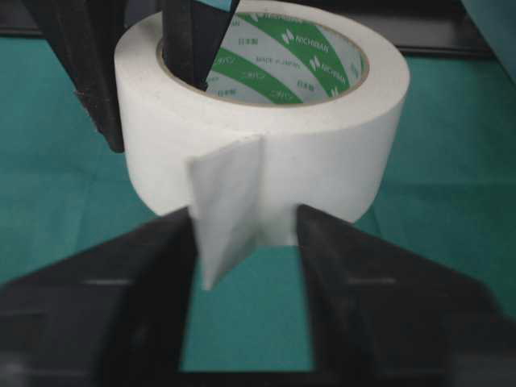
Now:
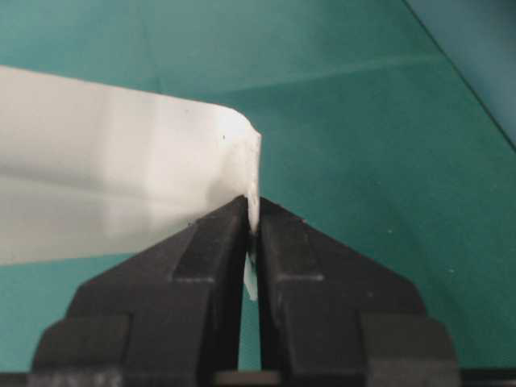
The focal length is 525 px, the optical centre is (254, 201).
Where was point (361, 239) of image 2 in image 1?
out of view
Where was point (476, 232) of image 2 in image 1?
out of view
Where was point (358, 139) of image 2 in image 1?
out of view
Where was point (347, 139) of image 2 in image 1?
out of view
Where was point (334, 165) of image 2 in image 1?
out of view
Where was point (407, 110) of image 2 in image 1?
out of view
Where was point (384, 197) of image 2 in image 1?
out of view
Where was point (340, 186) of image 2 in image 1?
out of view
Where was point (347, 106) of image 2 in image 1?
out of view
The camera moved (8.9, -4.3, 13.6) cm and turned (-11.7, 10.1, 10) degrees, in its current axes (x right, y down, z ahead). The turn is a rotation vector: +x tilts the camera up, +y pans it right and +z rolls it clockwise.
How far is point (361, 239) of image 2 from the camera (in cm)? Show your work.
Match in image 1: out of view, so can't triangulate
Estimated depth ≈ 20.5 cm
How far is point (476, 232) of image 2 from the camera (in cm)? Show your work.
Match in image 1: out of view, so can't triangulate
Estimated depth ≈ 20.7 cm
